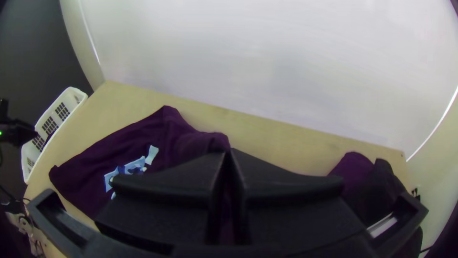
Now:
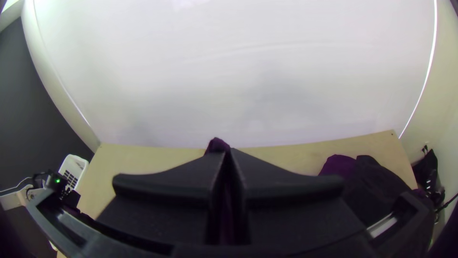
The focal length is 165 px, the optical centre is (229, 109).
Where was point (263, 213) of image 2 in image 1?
on the gripper
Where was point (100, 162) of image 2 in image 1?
[99, 100]
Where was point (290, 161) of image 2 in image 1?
[308, 145]
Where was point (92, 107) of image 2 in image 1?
[107, 43]
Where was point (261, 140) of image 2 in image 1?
[276, 120]
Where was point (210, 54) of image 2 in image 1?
[257, 12]
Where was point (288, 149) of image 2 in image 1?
[308, 133]
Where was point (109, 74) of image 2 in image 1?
[139, 9]
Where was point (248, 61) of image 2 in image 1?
[293, 32]
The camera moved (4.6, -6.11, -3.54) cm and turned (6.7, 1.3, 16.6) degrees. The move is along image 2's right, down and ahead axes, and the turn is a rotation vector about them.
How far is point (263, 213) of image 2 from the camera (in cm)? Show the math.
In image 1: it moves with the camera, so can't triangulate
Estimated depth ≈ 3.6 cm
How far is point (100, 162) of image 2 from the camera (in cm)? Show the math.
In image 1: (99, 100)
Lens distortion: too large to triangulate
Estimated depth ≈ 52.5 cm
